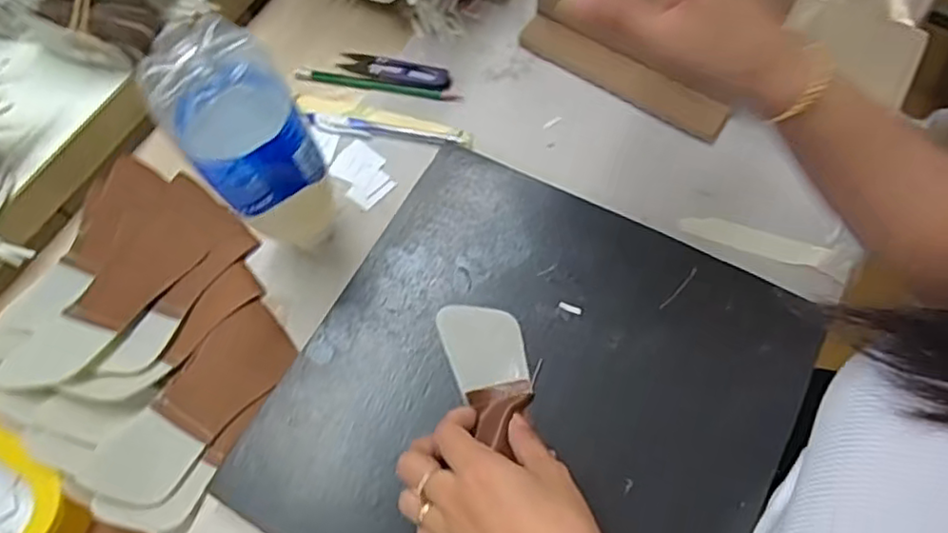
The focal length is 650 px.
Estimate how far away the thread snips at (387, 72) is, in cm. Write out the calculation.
Edge pixels: (338, 64), (450, 85)
Real size across the line of sight ≈ 9.9 cm
Size in the image = √((450 − 338)² + (85 − 64)²) = 114 px
Depth = focal length × real size ÷ size in the image = 650 × 9.9 ÷ 114 = 56.4 cm
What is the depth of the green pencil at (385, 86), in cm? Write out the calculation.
Edge pixels: (294, 72), (461, 99)
Real size across the line of sight ≈ 14.2 cm
Size in the image = √((461 − 294)² + (99 − 72)²) = 169 px
Depth = focal length × real size ÷ size in the image = 650 × 14.2 ÷ 169 = 54.6 cm
